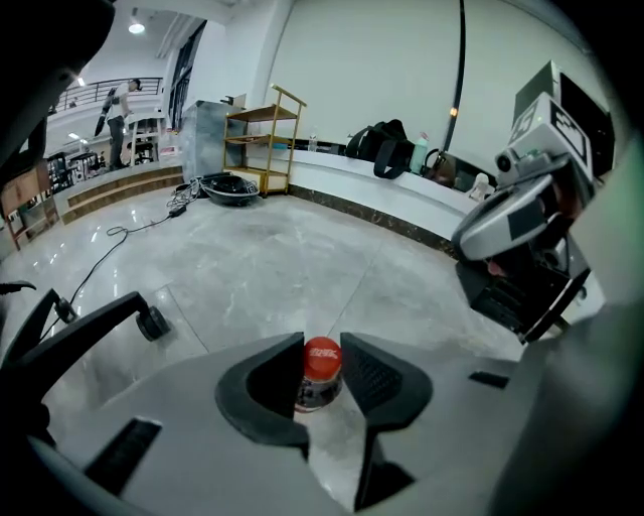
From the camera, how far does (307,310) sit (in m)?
0.362

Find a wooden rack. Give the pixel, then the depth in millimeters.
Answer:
(265, 136), 892 millimeters

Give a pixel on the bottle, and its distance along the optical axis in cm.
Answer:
[320, 371], 9.2 cm

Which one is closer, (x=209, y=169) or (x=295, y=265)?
(x=295, y=265)

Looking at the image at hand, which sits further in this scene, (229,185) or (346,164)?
(346,164)

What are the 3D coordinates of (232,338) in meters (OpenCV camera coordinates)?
(-0.180, 0.163, 0.264)

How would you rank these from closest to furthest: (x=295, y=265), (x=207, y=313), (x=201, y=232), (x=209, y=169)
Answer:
(x=207, y=313), (x=295, y=265), (x=201, y=232), (x=209, y=169)

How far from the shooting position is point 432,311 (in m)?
0.428

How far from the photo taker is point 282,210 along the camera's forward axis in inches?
37.55

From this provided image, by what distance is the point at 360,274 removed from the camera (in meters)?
0.532

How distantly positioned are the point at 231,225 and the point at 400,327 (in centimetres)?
79.1

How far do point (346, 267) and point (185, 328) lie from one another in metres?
0.503

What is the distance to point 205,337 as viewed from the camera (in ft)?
0.811

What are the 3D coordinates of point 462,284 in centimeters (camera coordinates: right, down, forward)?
(71.0, 13.4, 60.3)

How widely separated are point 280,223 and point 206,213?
450mm

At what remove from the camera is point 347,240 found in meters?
0.745

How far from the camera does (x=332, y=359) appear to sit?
0.318 ft

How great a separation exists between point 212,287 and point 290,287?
0.212m

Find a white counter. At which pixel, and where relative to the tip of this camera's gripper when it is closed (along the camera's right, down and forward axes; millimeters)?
[331,172], offset (67, -703, 959)

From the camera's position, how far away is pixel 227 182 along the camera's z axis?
0.859 meters
